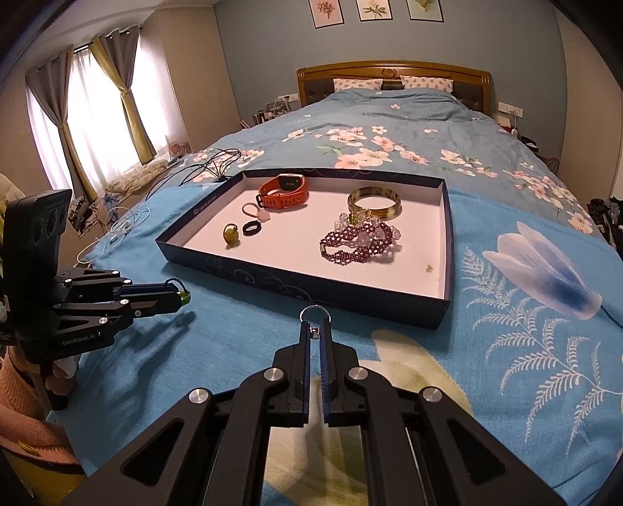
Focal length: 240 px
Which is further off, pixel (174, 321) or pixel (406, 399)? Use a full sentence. Of pixel (174, 321) and pixel (406, 399), the camera is farther from pixel (174, 321).
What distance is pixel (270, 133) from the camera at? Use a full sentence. Looking through the camera, pixel (270, 133) is about 40.3 in away.
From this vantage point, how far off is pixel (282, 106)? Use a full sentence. The z-distance from the camera to pixel (282, 106) is 83.7 in.
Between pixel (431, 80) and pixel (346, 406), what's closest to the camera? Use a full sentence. Pixel (431, 80) and pixel (346, 406) differ in depth, and the closer of them is pixel (346, 406).
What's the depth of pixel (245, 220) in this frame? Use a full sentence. From where the picture was taken, pixel (245, 220) is about 11.2 in away.
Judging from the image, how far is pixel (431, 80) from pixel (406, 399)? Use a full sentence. In the real scene, pixel (431, 80) and pixel (406, 399) are separated by 82.9 in, point to point.
